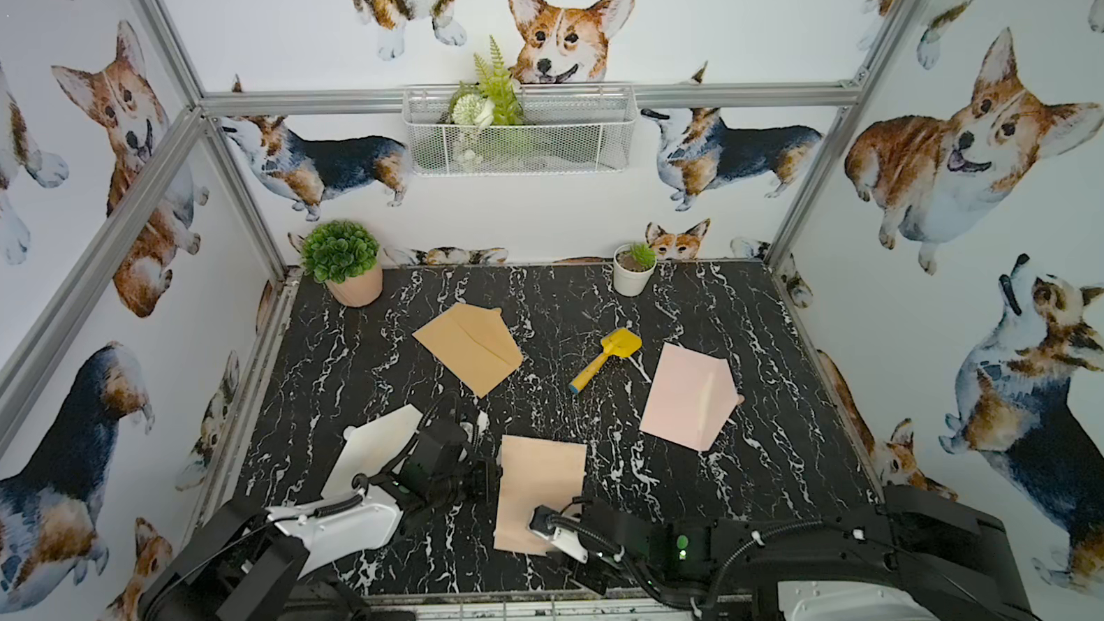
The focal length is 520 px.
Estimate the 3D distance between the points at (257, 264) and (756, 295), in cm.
114.9
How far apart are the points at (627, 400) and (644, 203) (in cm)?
44.2
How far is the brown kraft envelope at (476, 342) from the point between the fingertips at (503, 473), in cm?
30.0
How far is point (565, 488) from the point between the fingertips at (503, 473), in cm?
10.9
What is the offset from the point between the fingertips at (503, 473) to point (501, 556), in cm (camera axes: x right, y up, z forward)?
-0.4, -11.6, -5.4
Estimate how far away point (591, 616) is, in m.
0.780
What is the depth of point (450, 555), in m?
0.830
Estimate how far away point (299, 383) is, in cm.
104.0
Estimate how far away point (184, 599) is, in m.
0.434
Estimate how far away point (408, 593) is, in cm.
79.9
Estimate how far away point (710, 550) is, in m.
0.581
